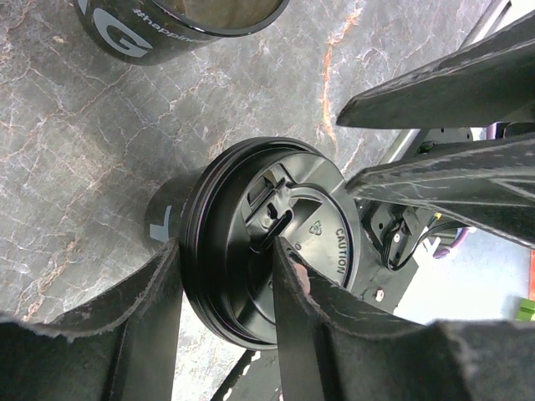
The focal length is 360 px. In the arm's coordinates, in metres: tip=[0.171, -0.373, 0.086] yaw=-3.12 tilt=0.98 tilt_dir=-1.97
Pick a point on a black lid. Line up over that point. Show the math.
Black lid: at (268, 194)
Going straight down, the gripper lands at: (226, 246)
Error right in the picture ~ 0.006 m
Error up in the picture ~ 0.021 m
Picture right, in the arm's axes = (cos(yaw), sin(yaw)) = (cos(-3.12), sin(-3.12)) = (-1.000, -0.022)
Picture up, in the arm's axes = (-sin(yaw), cos(yaw)) = (0.022, -1.000)
Move = error right * picture right + error up * picture up = 0.006 * (-1.000, -0.022) + 0.021 * (0.022, -1.000) = (-0.006, -0.021) m
Target = tip + move = (0.171, -0.373) + (-0.006, -0.021) = (0.165, -0.394) m
Length of the move = sqrt((-0.006)**2 + (-0.021)**2) = 0.022 m
Already lined up (within 0.02 m)? 0.022 >= 0.02, so no
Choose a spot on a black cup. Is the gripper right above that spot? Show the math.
Black cup: at (145, 31)
Going straight down, the gripper lands at: (226, 246)
Error right in the picture ~ -0.028 m
Error up in the picture ~ 0.087 m
Picture right, in the arm's axes = (cos(yaw), sin(yaw)) = (cos(-3.12), sin(-3.12)) = (-1.000, -0.022)
Picture up, in the arm's axes = (-sin(yaw), cos(yaw)) = (0.022, -1.000)
Move = error right * picture right + error up * picture up = -0.028 * (-1.000, -0.022) + 0.087 * (0.022, -1.000) = (0.030, -0.086) m
Target = tip + move = (0.171, -0.373) + (0.030, -0.086) = (0.201, -0.459) m
Length of the move = sqrt(0.030**2 + (-0.086)**2) = 0.091 m
Lined up (within 0.02 m)? 0.091 >= 0.02, so no
